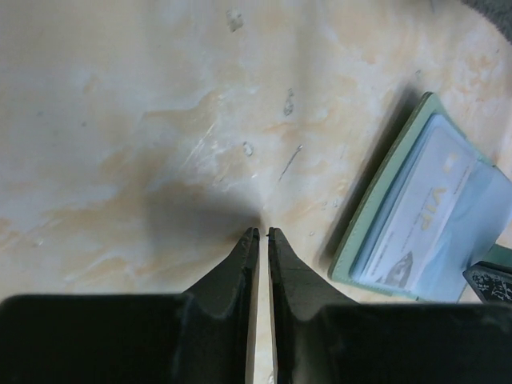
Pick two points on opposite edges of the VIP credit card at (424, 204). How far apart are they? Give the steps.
Physical size ≈ 9.3 cm
Endpoints: (386, 285), (458, 133)
Apparent size = √((458 − 386)² + (285 − 133)²) = 168 px
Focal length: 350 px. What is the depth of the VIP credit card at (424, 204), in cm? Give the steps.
Distance = focal length × physical size ÷ apparent size = 350 × 9.3 ÷ 168 = 19.4 cm
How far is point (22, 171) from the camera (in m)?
0.104
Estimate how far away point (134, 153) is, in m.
0.118
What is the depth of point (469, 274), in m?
0.240
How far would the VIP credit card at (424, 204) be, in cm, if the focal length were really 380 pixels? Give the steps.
Distance = focal length × physical size ÷ apparent size = 380 × 9.3 ÷ 168 = 21.0 cm
